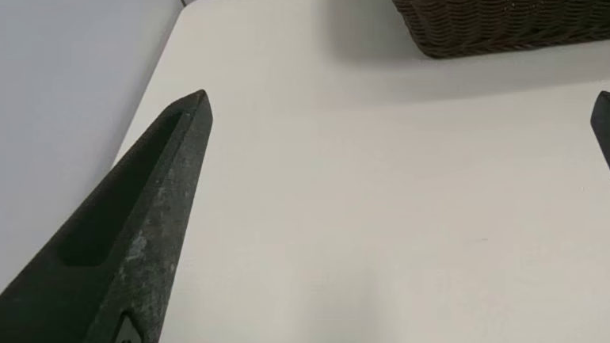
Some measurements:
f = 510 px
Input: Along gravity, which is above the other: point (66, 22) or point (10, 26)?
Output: Point (10, 26) is higher.
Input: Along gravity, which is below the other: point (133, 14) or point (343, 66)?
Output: Point (343, 66) is lower.
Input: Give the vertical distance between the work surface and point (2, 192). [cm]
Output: It's 6.5 cm up.
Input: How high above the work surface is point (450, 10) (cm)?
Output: Its height is 6.1 cm.
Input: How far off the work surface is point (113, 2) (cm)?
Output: It's 7.1 cm up.
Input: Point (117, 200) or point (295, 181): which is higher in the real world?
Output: It's point (117, 200).
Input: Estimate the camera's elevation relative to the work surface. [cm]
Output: It's 28.5 cm up.
